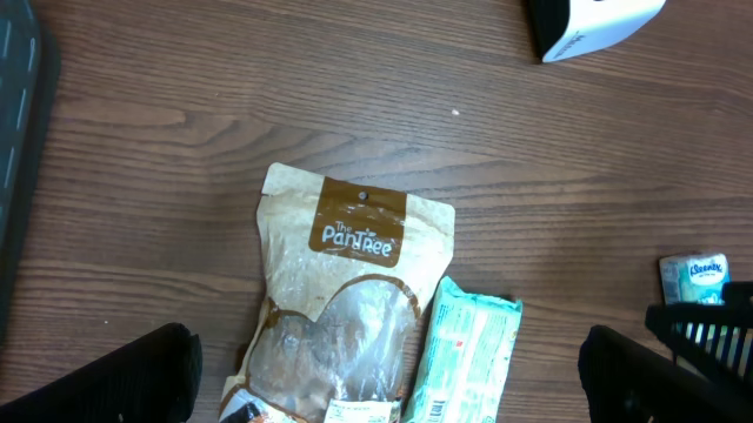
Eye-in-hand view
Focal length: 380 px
Input: Quick check: fingertips to the teal packet at <474, 327>, along the approach axis, how far?
Output: 163 mm or so.
Input: The teal packet at <474, 327> - right of the hand or not? Answer yes or no.
Output: Yes.
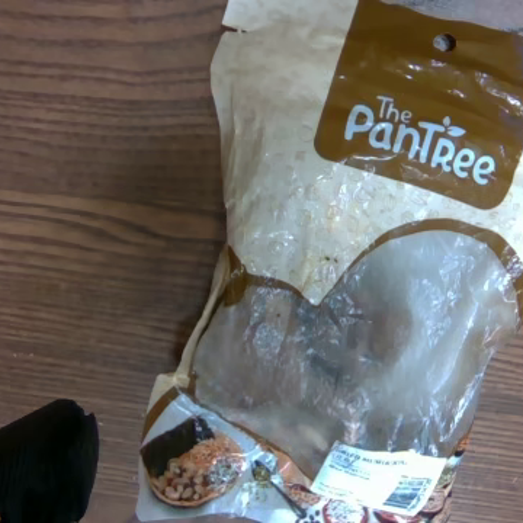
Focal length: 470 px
Input: Quick check: fingertips to the packet, along the approach axis, how far?
Output: 92 mm or so.
Input: The packet - right of the hand or not? Answer yes or no.
Output: Yes.
